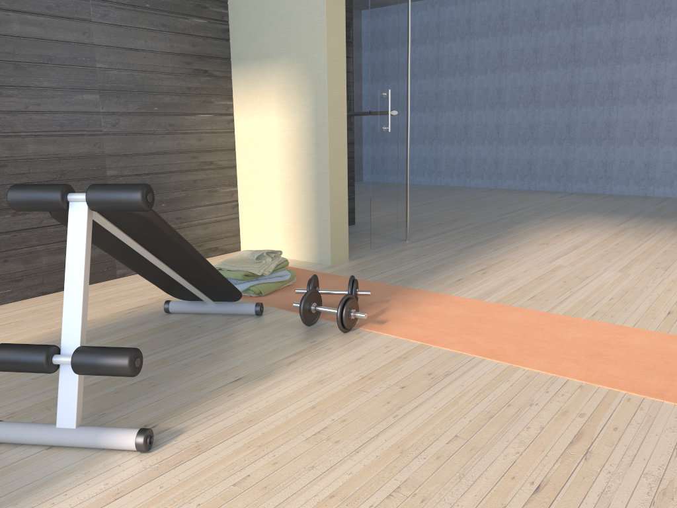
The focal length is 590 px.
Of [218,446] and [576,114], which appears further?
[576,114]

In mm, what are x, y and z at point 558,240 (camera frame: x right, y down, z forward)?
(1745, -108, 4655)

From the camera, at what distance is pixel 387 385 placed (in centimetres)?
208

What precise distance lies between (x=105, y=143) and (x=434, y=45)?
655 centimetres

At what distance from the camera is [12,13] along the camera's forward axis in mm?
3022

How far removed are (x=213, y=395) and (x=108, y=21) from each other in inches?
98.1

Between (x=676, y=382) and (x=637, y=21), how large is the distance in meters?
6.54

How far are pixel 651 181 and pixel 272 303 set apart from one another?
243 inches

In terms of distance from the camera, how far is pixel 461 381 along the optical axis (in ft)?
6.93

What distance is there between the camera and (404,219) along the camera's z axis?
4653 millimetres

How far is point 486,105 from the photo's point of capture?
8.52 m

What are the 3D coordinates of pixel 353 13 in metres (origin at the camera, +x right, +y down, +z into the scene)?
(0.12, -1.92, 4.69)

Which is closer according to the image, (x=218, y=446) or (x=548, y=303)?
(x=218, y=446)

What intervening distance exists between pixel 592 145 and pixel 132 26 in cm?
620

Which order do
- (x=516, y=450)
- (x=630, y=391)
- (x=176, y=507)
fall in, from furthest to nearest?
(x=630, y=391), (x=516, y=450), (x=176, y=507)

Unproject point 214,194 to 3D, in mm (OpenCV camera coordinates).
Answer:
(-888, -429, 4202)

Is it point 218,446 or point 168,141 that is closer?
point 218,446

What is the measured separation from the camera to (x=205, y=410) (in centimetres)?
192

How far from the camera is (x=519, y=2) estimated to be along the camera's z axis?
26.2 ft

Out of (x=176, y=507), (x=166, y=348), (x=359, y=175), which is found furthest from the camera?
(x=359, y=175)

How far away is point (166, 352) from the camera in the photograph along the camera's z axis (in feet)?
7.97

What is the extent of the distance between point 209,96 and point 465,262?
2095 mm

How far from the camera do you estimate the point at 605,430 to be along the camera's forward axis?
175 cm
